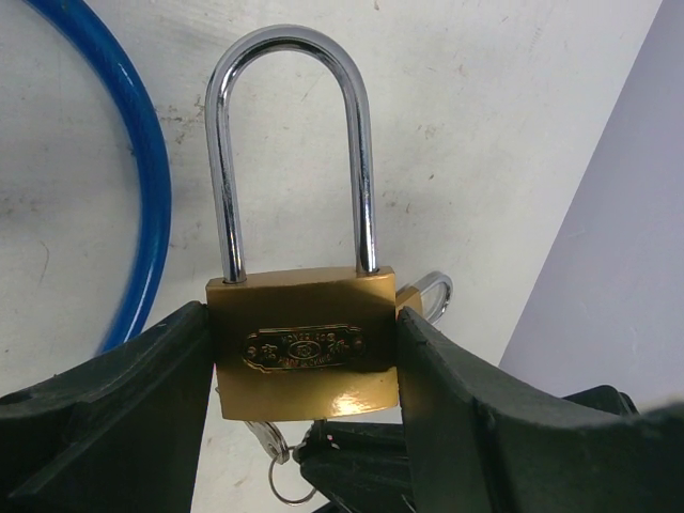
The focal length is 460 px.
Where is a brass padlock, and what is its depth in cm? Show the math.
Position in the image: (302, 323)
Endpoints: (218, 224), (373, 221)
Span in the image = sqrt((373 - 218)^2 + (224 - 221)^2) = 155 px
Actual span ≈ 4.5 cm
Depth = focal length * actual span / span in the image = 460 * 4.5 / 155 = 13.4 cm
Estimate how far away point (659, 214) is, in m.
0.534
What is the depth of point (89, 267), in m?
0.196
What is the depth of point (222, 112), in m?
0.127
